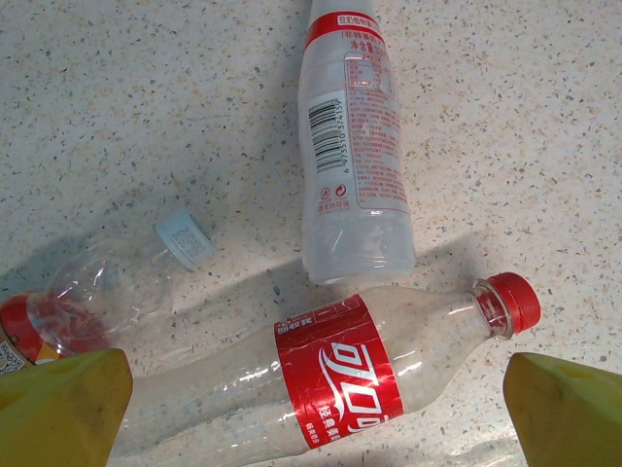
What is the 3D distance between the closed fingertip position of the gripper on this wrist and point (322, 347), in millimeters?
73

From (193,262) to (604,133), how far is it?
0.856 feet

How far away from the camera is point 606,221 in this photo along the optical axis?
0.753 feet

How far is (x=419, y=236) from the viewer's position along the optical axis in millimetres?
229

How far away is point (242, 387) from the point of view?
21.8 centimetres

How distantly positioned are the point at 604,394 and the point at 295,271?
0.563 feet

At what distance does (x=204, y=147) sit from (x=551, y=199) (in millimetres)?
218

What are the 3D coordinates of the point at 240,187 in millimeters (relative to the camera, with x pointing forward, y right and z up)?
(234, -43, 28)

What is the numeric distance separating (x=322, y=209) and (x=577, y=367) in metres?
0.115

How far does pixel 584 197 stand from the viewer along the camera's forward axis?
0.759 ft

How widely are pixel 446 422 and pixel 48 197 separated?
0.905 ft

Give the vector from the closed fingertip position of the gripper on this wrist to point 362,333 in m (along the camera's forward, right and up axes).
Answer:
(0.072, 0.021, -0.009)

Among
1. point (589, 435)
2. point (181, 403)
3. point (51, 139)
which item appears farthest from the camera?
point (51, 139)

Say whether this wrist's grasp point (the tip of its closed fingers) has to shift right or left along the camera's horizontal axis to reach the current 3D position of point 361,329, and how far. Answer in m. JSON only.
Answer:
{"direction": "right", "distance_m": 0.021}

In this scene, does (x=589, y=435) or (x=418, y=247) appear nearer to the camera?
(x=589, y=435)

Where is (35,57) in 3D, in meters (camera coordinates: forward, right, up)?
(0.245, -0.180, 0.114)

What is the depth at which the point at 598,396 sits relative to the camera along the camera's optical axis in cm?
6.7

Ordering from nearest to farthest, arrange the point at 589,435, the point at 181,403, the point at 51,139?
the point at 589,435 < the point at 181,403 < the point at 51,139

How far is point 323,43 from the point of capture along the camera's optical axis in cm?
19.8

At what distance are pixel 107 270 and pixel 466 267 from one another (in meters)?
0.214

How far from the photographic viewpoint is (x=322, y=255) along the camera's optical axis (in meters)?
0.175

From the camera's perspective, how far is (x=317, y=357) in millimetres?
163

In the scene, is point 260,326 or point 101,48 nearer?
point 260,326

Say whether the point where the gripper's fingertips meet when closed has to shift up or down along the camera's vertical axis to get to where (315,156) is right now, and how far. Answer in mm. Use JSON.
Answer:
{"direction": "up", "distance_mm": 72}

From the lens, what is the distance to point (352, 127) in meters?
0.179

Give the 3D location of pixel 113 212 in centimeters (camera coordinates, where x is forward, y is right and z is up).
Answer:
(23.3, -12.2, 1.3)
